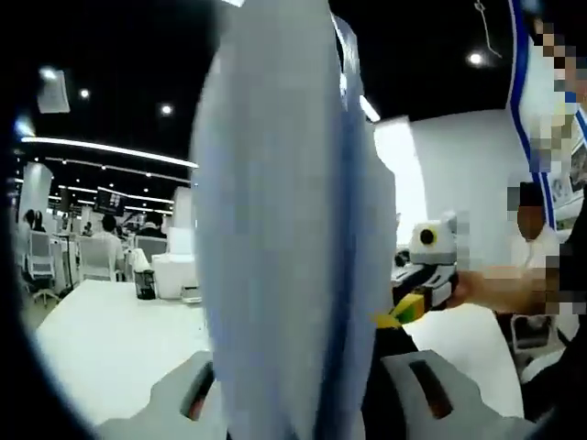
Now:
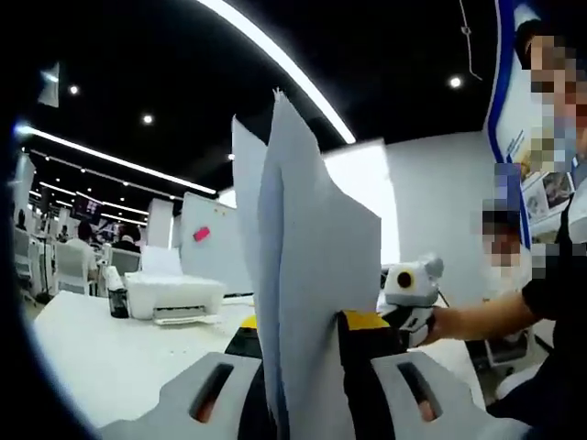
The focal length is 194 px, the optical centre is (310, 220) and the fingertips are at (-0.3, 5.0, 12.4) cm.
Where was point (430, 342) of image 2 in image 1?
[454, 305]
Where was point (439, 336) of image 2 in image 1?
[463, 300]
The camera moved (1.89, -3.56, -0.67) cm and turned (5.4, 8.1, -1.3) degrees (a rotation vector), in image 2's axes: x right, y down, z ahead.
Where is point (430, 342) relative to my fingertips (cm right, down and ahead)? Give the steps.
In image 1: (454, 305)
Lens distortion: too large to triangulate
Depth by eye ≈ 21.7 cm
Right of the camera ≈ 19.0 cm
Down from the camera ≈ 19.3 cm
From the fingertips = (right, down, depth) − fingertips = (19.0, 19.3, 21.7) − (-0.3, 5.0, 12.4) = (19.3, 14.3, 9.3) cm
Would the fingertips close on that exact spot? no
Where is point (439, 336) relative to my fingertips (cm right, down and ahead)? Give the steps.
In image 1: (463, 300)
Lens distortion: too large to triangulate
Depth by eye ≈ 21.5 cm
Right of the camera ≈ 20.6 cm
Down from the camera ≈ 18.5 cm
From the fingertips = (right, down, depth) − fingertips = (20.6, 18.5, 21.5) − (-0.3, 5.0, 12.4) = (20.9, 13.5, 9.1) cm
Would the fingertips close on that exact spot? no
